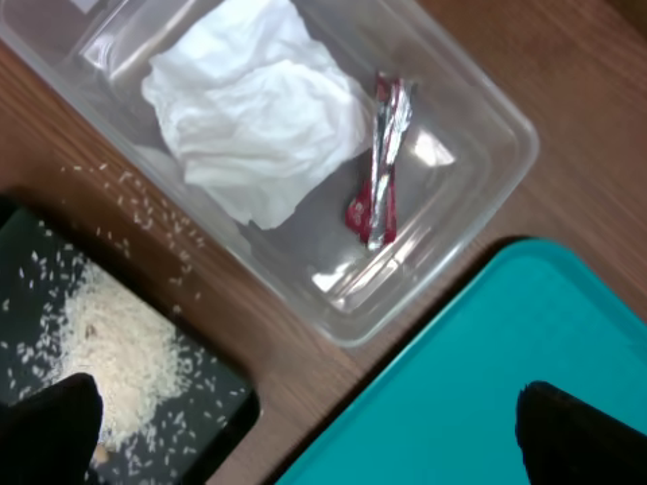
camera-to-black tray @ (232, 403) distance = 14.5 inches
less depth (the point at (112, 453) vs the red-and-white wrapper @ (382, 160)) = The red-and-white wrapper @ (382, 160)
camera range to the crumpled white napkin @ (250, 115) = 12.8 inches
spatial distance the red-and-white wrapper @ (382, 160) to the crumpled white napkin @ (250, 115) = 4.1 inches
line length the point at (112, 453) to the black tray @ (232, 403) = 4.3 inches
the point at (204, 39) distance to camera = 13.3 inches
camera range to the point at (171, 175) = 13.6 inches
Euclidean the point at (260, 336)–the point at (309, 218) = 4.2 inches
